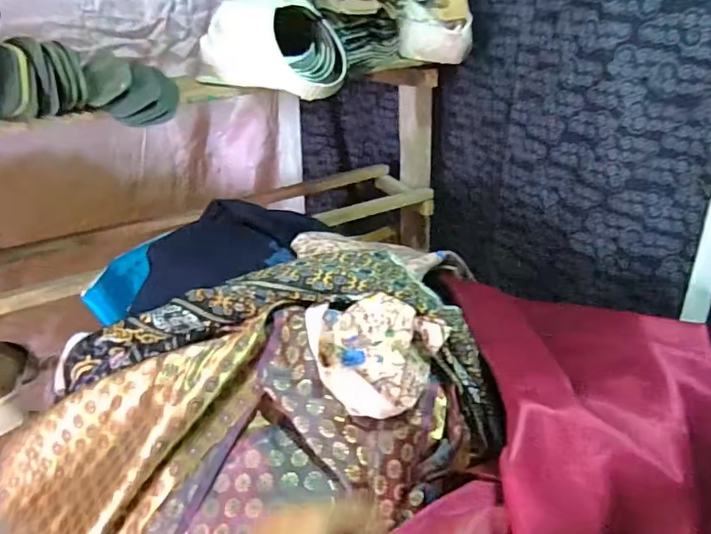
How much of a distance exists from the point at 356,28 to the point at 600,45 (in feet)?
1.129

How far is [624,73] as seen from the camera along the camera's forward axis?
66.5cm

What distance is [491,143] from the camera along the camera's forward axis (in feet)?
3.048

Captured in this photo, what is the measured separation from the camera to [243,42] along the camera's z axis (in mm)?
697

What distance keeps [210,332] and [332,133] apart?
0.866 metres

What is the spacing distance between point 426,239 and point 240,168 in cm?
50.5

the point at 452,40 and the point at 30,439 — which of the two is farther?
the point at 452,40

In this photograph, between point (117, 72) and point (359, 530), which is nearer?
point (359, 530)

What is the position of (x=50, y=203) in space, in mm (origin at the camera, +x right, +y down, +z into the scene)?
(-655, -136, 1111)

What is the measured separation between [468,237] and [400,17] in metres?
0.431

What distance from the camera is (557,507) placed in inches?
15.54

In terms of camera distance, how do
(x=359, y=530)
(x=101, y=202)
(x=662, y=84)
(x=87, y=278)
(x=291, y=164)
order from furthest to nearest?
1. (x=291, y=164)
2. (x=101, y=202)
3. (x=87, y=278)
4. (x=662, y=84)
5. (x=359, y=530)

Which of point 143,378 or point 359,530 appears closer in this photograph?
point 359,530

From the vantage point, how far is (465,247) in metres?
1.054

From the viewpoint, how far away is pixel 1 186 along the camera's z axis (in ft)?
3.414

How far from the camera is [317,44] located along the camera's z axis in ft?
2.473

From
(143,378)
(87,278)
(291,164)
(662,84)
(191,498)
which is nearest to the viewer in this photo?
(191,498)

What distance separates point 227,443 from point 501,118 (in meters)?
0.689

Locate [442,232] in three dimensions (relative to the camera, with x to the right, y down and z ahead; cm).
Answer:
(18.9, -7.4, 112.1)

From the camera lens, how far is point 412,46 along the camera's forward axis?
863 mm

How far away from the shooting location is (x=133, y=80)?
26.18 inches

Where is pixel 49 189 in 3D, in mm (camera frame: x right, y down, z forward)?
(-647, -163, 1092)

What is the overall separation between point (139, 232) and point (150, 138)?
0.319 metres
